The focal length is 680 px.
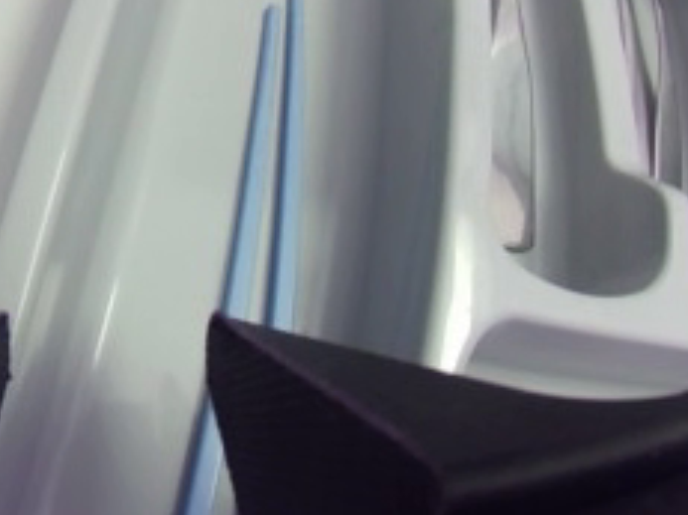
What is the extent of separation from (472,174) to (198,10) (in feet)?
0.32

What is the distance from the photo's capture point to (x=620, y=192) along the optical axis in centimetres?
17.6

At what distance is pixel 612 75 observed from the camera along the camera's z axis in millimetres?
197

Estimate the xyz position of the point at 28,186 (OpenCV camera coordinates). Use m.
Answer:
(-0.057, -0.013, 0.113)

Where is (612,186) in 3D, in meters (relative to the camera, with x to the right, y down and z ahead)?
(0.077, -0.017, 0.180)

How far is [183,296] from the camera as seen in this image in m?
0.16

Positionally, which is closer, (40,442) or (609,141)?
(40,442)

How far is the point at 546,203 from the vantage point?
0.661 feet

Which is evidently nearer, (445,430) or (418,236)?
(445,430)

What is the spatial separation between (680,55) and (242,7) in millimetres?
171

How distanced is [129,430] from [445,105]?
0.10 metres

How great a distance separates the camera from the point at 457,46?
0.15m

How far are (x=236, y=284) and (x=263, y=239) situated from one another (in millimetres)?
14

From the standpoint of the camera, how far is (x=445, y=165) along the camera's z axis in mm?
141

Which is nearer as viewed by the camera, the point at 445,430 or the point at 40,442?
the point at 445,430

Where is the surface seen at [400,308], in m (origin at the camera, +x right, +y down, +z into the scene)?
(0.012, 0.011, 0.146)

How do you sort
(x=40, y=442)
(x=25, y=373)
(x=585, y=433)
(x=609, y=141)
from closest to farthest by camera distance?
(x=585, y=433)
(x=25, y=373)
(x=40, y=442)
(x=609, y=141)

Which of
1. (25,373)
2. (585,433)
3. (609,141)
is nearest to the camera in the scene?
(585,433)

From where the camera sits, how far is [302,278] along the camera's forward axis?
171mm

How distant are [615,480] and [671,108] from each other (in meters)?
0.21

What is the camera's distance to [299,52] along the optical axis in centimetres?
19.0

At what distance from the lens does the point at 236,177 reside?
0.17 meters

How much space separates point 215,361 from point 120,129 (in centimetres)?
6.5
